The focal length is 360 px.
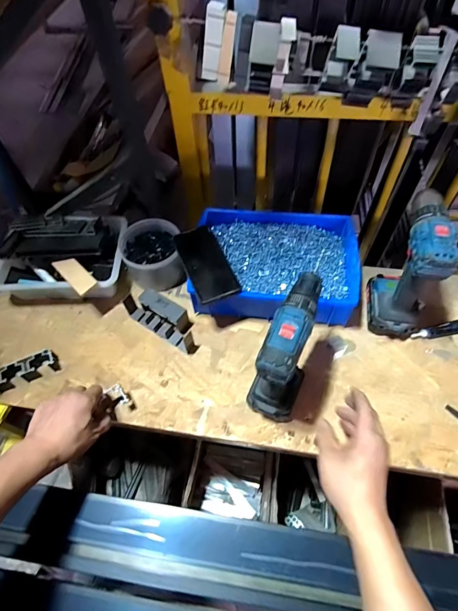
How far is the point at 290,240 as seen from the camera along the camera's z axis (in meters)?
0.700

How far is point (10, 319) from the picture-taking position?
0.703m

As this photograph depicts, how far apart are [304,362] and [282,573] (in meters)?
0.303

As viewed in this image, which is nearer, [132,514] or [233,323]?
[132,514]

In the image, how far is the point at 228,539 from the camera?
0.503 meters

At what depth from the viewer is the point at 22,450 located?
0.443 m

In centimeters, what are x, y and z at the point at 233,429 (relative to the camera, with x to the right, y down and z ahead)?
(0.8, 19.7, 57.8)

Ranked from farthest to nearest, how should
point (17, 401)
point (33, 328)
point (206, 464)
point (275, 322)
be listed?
1. point (206, 464)
2. point (33, 328)
3. point (17, 401)
4. point (275, 322)

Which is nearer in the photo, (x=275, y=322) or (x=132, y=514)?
(x=275, y=322)

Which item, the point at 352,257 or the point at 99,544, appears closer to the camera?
the point at 99,544

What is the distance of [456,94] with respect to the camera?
55.9 cm

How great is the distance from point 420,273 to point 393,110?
34.1 centimetres

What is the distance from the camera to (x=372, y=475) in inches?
16.14

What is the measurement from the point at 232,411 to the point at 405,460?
10.59 inches

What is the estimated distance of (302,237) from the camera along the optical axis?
704 mm

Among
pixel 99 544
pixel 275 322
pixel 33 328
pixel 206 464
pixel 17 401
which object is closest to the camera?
pixel 275 322

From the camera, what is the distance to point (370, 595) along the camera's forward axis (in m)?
0.359

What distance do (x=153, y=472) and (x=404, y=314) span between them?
84.4 cm

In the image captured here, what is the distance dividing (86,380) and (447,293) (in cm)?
68.5

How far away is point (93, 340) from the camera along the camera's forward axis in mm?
676

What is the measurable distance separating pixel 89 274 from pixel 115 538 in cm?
43.6

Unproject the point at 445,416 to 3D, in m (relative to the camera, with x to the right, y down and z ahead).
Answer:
(0.344, 0.176, 0.578)

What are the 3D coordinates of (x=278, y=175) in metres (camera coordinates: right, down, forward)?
(0.113, -0.297, 0.833)
